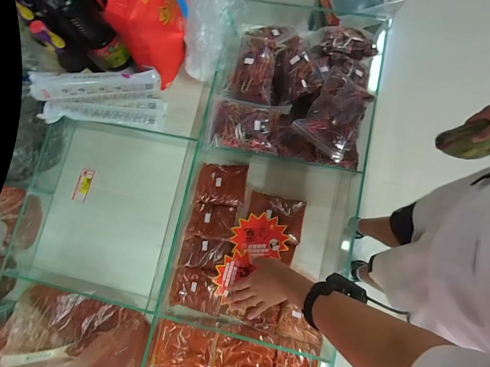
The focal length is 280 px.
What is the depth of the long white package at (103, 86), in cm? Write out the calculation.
Endpoints: (30, 86), (161, 83)
Actual span ≈ 31.7 cm
Span in pixels = √((161 − 30)² + (86 − 83)²) = 131 px
Depth = focal length × actual span / span in pixels = 280 × 31.7 / 131 = 67.8 cm
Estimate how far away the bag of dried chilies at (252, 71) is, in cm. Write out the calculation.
Endpoints: (253, 36), (254, 103)
Actual span ≈ 16.2 cm
Span in pixels = √((254 − 253)² + (103 − 36)²) = 67 px
Depth = focal length × actual span / span in pixels = 280 × 16.2 / 67 = 67.7 cm
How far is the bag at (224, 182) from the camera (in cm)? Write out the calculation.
Endpoints: (196, 186), (245, 186)
Actual span ≈ 12.6 cm
Span in pixels = 245 − 196 = 49 px
Depth = focal length × actual span / span in pixels = 280 × 12.6 / 49 = 72.0 cm
